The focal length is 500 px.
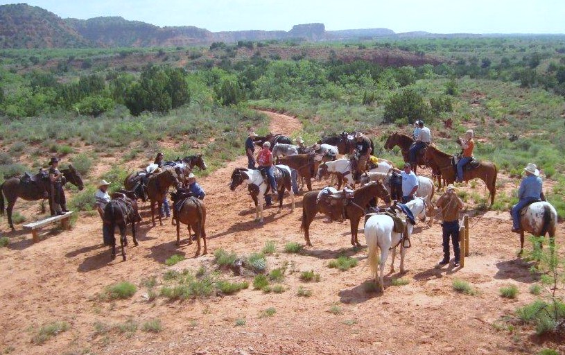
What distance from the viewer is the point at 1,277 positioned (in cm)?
1212

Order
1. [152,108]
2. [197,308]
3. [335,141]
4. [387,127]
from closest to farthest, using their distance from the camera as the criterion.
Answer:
[197,308] < [335,141] < [387,127] < [152,108]

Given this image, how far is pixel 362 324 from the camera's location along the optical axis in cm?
865

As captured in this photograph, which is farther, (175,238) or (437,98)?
(437,98)

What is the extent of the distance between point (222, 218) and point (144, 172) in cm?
279

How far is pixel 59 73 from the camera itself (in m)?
72.6

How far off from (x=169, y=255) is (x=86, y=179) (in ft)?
30.3

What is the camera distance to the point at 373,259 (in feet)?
31.3

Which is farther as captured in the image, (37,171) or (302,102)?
(302,102)

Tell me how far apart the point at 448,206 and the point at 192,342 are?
227 inches

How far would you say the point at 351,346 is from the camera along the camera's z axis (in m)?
8.00

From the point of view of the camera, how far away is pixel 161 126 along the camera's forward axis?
27469mm

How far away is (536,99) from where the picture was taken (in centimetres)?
3856

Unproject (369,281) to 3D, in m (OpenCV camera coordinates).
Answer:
(1.75, 2.11, 10.10)

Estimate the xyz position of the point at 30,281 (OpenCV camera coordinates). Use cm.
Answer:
(-593, 244, 1178)

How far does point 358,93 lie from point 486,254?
35596mm

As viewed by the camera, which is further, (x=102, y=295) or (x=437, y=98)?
(x=437, y=98)

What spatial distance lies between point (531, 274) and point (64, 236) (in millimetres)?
12380

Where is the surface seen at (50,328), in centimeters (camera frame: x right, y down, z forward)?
(-430, 280, 929)

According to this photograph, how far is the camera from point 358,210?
39.1 ft

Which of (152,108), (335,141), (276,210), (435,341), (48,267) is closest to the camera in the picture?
(435,341)

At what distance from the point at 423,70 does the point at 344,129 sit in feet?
134

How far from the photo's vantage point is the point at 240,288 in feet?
34.1
